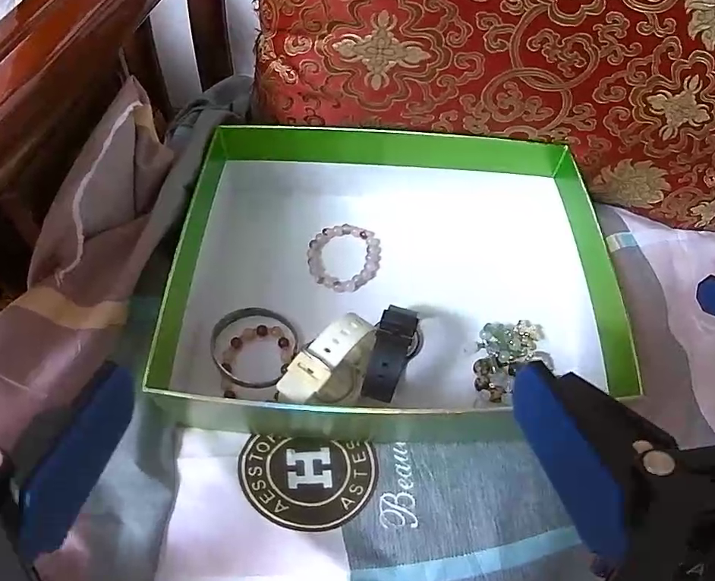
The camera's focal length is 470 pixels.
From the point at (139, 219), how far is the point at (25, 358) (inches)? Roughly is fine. 4 in
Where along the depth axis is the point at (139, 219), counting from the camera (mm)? 261 mm
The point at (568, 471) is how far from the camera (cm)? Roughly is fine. 9 cm
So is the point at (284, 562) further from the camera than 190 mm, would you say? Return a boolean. True
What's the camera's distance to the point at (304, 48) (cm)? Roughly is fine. 29 cm
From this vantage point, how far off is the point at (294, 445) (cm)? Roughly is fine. 28 cm
